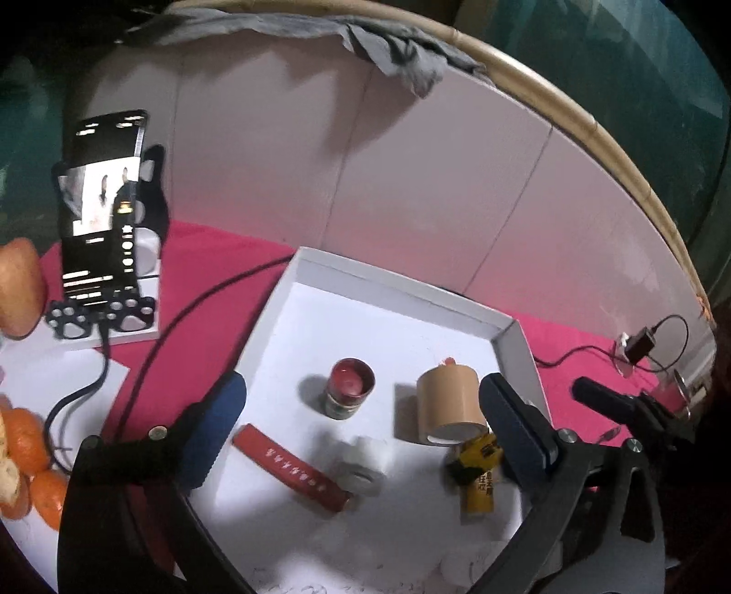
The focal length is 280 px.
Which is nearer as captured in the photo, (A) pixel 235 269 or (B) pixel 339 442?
(B) pixel 339 442

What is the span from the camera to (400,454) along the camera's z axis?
18.0 cm

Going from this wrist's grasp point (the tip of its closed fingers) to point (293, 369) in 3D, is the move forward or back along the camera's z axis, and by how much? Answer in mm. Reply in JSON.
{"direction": "forward", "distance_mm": 76}

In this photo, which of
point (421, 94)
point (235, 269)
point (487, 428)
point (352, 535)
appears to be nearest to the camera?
point (352, 535)

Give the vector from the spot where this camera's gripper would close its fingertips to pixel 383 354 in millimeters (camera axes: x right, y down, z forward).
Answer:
(20, 14, 116)

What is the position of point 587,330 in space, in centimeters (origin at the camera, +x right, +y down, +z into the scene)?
(44.0, 6.0, 41.3)

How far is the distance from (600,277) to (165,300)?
57.7 centimetres

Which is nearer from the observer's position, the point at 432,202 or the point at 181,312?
the point at 181,312

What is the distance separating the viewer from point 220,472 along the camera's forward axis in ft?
0.426

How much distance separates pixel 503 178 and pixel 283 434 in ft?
1.026

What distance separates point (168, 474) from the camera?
5.1cm

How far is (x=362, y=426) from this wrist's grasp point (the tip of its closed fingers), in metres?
0.083

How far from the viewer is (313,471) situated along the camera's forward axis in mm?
143

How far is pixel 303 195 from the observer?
27.3cm

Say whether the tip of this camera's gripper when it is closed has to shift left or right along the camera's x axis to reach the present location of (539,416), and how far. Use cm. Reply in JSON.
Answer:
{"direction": "right", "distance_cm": 6.0}

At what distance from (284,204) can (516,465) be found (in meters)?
0.292

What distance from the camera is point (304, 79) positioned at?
0.637 feet

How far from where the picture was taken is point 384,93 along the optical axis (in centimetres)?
20.5

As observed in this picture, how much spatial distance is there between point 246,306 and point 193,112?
212 millimetres

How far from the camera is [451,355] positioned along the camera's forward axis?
27.1 cm

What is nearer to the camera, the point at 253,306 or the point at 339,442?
the point at 339,442

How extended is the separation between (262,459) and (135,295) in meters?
0.141

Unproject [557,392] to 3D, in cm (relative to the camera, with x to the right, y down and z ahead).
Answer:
(24.6, 11.7, 27.6)

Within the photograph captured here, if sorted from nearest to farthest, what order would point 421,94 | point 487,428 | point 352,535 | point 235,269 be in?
point 352,535, point 487,428, point 421,94, point 235,269

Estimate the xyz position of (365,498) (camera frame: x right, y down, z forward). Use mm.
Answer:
(3, 129, 149)

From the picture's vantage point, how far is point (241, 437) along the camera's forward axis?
0.478 feet

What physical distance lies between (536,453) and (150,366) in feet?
0.760
